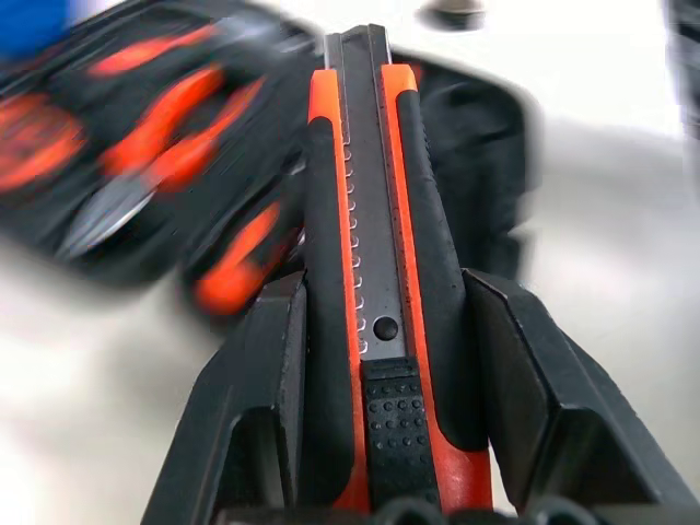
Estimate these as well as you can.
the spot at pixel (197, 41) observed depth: 255 mm
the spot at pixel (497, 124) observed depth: 268 mm
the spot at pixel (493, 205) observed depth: 217 mm
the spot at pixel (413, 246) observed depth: 90 mm
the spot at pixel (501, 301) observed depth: 72 mm
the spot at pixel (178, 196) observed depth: 184 mm
